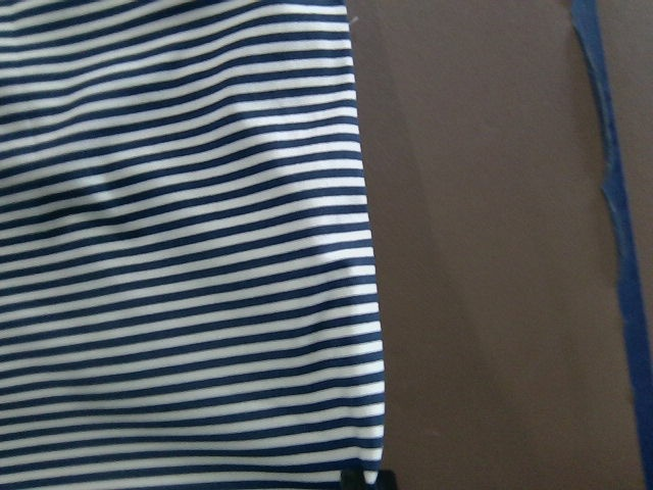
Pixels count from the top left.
The point at x=328, y=464 is at a depth of 168 mm.
The camera sees the point at x=483, y=270 at a depth of 188 mm.
Along the camera's viewing axis, the point at x=8, y=239 is 193 mm out.
The direct distance between the point at x=8, y=239 and the point at x=526, y=66 works out to 220 mm.
The distance from the camera to the point at x=131, y=336 is 182 mm.
